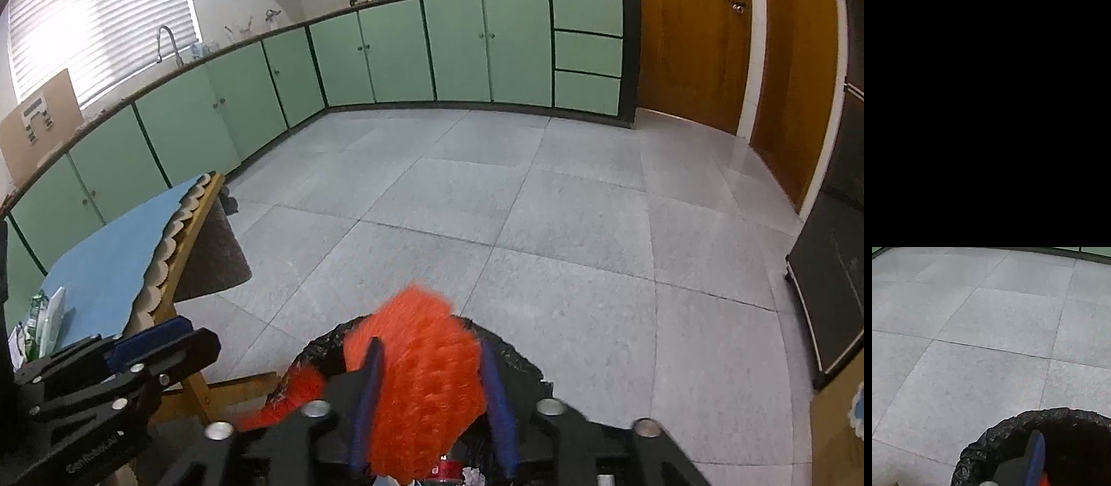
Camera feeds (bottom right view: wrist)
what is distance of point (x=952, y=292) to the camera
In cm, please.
Approximately 139.4 centimeters.
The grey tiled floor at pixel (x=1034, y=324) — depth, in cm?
That's 113.9 centimeters.
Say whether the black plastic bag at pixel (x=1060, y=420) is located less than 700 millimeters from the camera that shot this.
Yes.
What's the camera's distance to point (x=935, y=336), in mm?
It's roughly 1111 millimeters from the lens.
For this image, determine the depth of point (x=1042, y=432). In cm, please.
Looks like 41.3 centimeters.
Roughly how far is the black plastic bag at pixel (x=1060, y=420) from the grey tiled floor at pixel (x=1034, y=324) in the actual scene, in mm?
Straight line: 784 millimeters.
